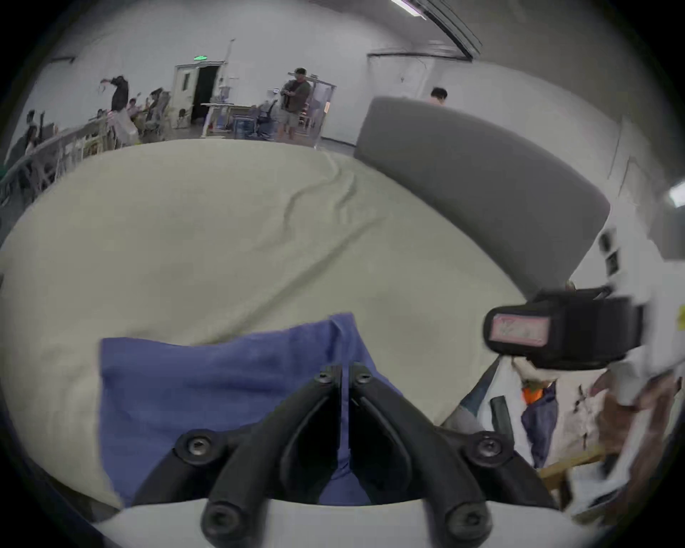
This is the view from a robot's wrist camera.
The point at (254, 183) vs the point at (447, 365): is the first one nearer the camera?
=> no
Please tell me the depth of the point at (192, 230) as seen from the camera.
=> 28.4 cm
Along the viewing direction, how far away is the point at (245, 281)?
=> 25.0 cm
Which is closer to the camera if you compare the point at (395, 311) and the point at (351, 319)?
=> the point at (351, 319)
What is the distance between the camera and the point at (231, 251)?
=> 28.1 cm
